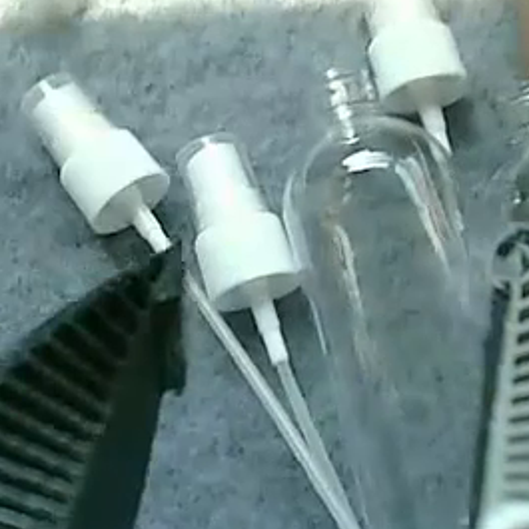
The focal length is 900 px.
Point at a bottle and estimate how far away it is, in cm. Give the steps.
Location: (370, 202)
Edges: (322, 338), (468, 305)
Span in pixels = √((468 - 322)² + (338 - 305)²) = 150 px
Real span ≈ 3.5 cm
Depth = focal length × real span / span in pixels = 900 × 3.5 / 150 = 21.0 cm
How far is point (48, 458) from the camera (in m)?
0.094
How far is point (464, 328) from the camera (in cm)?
21.2
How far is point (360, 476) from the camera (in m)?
0.201
